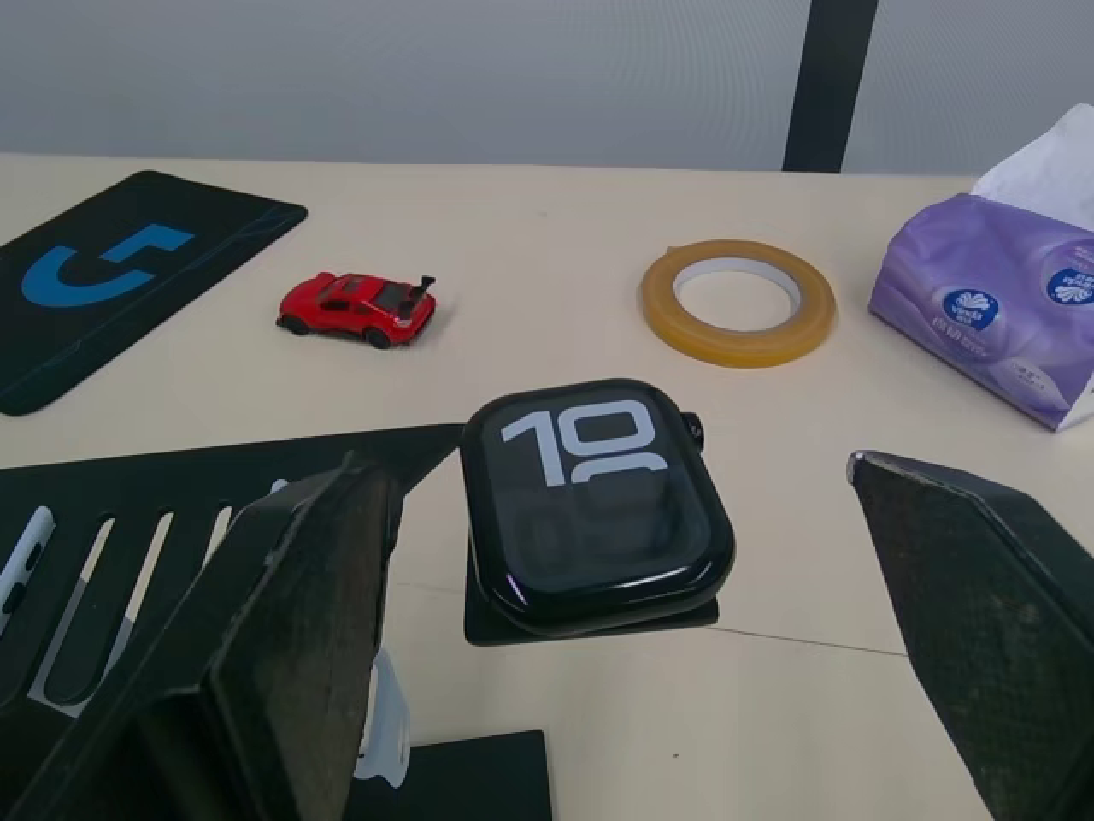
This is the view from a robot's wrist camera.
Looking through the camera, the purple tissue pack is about 33.0 cm away.
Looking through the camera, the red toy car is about 40.4 cm away.
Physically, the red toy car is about 9.7 cm in length.
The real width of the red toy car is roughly 3.9 cm.
